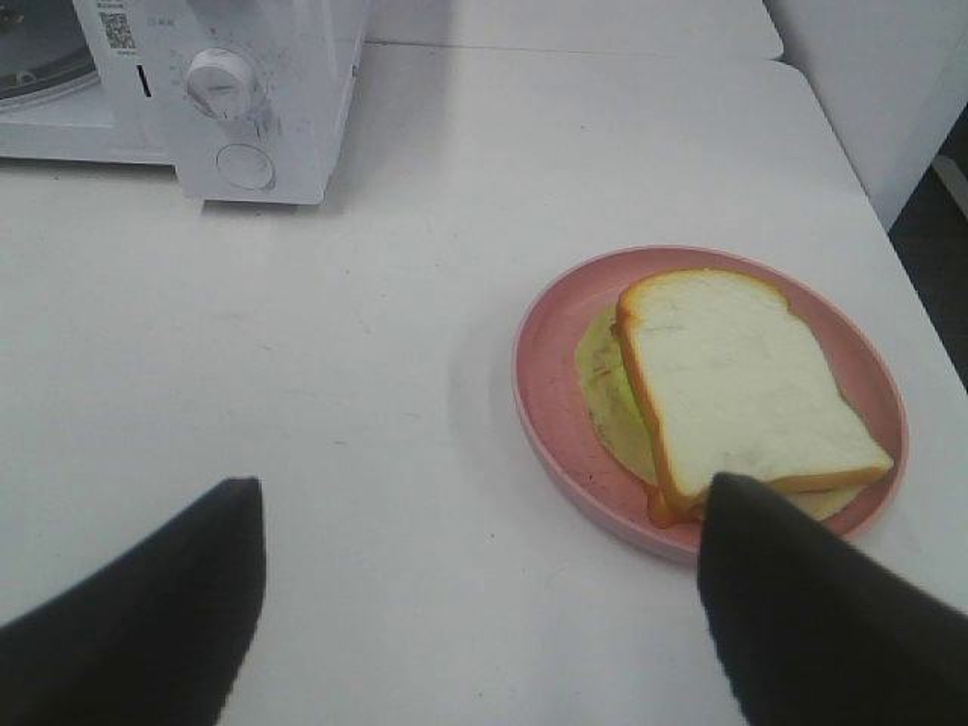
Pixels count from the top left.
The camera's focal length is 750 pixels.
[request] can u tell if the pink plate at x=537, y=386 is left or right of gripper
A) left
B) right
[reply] B
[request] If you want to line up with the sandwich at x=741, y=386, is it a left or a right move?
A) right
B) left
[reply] A
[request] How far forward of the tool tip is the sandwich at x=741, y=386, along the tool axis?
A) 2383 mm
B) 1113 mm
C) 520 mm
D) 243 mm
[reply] D
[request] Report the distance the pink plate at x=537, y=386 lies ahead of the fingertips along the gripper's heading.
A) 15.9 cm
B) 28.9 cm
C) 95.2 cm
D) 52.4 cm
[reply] B
